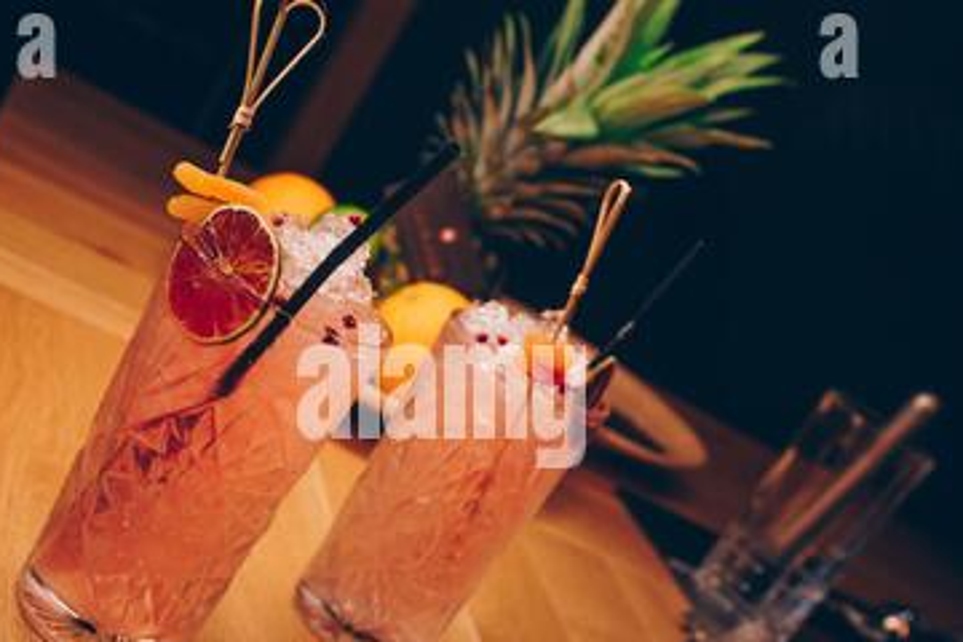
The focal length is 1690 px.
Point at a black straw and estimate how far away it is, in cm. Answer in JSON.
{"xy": [333, 266], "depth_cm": 47.7}
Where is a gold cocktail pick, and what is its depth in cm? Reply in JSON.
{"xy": [595, 247], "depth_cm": 54.0}
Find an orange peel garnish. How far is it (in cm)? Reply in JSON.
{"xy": [215, 191], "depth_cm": 51.7}
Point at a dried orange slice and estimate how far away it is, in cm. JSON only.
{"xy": [223, 274], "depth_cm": 49.8}
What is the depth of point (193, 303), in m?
0.505
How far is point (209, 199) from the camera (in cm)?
51.9
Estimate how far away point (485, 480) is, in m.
0.607
